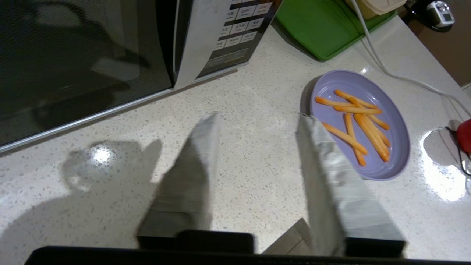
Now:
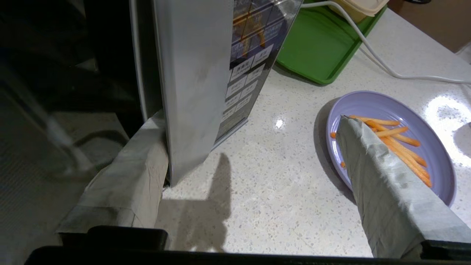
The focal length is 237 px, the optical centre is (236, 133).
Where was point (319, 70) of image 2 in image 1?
[321, 47]
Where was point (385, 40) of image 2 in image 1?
[387, 41]
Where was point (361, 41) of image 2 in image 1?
[364, 35]
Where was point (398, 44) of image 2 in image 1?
[397, 48]
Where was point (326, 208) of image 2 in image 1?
[295, 152]
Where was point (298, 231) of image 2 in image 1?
[268, 161]
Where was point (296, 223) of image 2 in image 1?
[268, 155]
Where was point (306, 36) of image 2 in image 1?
[317, 18]
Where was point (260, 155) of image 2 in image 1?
[252, 98]
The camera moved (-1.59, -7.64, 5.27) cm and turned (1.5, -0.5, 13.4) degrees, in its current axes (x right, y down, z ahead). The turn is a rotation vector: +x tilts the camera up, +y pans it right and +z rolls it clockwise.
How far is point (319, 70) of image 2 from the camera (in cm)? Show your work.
In image 1: (321, 47)
Lens distortion: small
Corrected for the turn = (321, 47) rotated by (-1.5, 0.5, -13.4) degrees = (301, 36)
Parallax in y = 36 - 70 = -34 px
Pixels from centre = 36 - 133 = -97 px
Depth = (focal length * move down - pixels from centre * move ahead) / parallax = (237 * (-7.64) - (-97) * 5.27) / (-34) = (-1810.68 - (-511.19)) / (-34) = -1299.49 / (-34) = 38.2 cm
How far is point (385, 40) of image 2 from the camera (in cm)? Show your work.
In image 1: (387, 41)
Lens distortion: small
Corrected for the turn = (387, 41) rotated by (-1.5, 0.5, -13.4) degrees = (364, 15)
Parallax in y = 15 - 40 = -25 px
Pixels from centre = 15 - 133 = -118 px
Depth = (focal length * move down - pixels from centre * move ahead) / parallax = (237 * (-7.64) - (-118) * 5.27) / (-25) = (-1810.68 - (-621.86)) / (-25) = -1188.82 / (-25) = 47.6 cm
